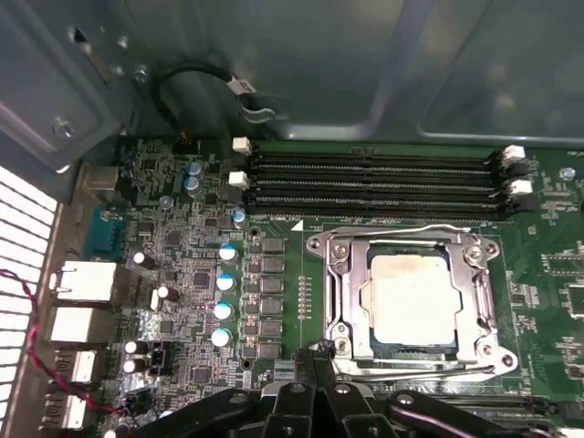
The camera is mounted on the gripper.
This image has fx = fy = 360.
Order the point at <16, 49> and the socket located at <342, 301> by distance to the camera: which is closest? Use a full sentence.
Of the point at <16, 49> and the socket located at <342, 301>, nearest the camera position is the point at <16, 49>.
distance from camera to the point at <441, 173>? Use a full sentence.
The z-distance from the camera to the point at <441, 173> is 20.5cm.
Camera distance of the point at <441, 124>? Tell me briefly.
The point at <441, 124> appears at a camera distance of 19.9cm.
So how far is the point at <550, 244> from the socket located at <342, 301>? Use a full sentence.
Measured in 3D, the distance from the point at <550, 244> to the socket located at <342, 301> is 12.1cm.
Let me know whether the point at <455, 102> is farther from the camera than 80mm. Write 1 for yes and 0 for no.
1
